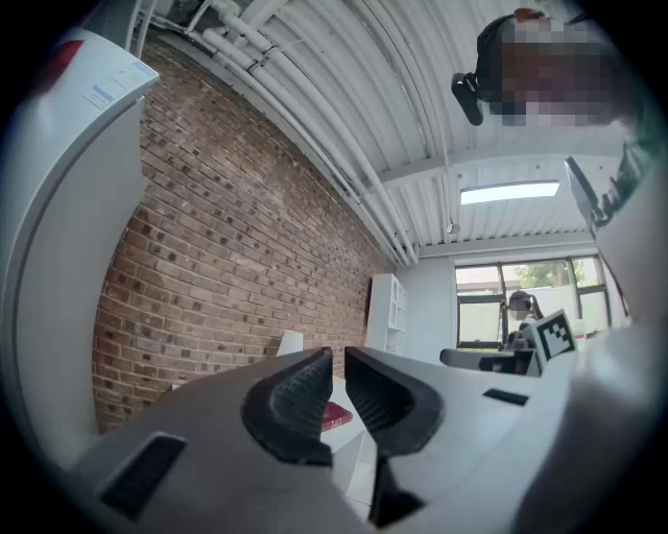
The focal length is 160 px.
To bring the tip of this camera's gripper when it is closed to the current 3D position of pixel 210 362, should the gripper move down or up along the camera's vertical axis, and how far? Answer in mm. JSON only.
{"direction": "down", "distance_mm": 420}

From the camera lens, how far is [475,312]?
7.884 feet

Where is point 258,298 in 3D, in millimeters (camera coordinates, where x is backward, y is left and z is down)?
(-865, 458, 179)

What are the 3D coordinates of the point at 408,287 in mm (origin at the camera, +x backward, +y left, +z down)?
(-2945, -1437, 374)

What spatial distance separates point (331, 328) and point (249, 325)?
0.764 m

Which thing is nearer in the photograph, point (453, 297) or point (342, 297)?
point (342, 297)

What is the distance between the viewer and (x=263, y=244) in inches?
36.14

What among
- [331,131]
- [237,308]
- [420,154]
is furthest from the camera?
[420,154]

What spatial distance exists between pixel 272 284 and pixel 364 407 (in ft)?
3.181

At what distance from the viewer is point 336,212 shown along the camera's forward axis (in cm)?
158.0

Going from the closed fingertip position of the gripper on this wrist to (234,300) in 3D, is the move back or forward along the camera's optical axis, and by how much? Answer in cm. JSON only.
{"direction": "forward", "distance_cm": 64.0}

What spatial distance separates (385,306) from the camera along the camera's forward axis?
1796 millimetres

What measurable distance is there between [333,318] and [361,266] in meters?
0.788

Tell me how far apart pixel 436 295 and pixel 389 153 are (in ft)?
8.232

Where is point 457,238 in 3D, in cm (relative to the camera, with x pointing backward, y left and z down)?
(-256.4, -233.8, -58.3)

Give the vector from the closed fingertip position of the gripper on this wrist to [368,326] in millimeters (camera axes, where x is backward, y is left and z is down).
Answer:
(-1688, -386, 648)

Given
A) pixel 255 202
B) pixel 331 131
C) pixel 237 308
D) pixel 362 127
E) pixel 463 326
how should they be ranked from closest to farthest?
pixel 237 308
pixel 255 202
pixel 331 131
pixel 362 127
pixel 463 326

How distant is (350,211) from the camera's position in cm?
181.4

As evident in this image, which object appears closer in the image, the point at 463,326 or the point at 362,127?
the point at 362,127

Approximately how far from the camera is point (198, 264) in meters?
0.618

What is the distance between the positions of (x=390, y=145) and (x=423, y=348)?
309.9 centimetres

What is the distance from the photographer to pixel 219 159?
2.218ft

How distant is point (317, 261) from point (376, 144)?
1383 millimetres

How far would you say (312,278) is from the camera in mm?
1242

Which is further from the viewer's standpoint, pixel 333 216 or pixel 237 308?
pixel 333 216

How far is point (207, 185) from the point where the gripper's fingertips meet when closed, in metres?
1.000

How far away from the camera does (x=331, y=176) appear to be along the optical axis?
60.54 inches
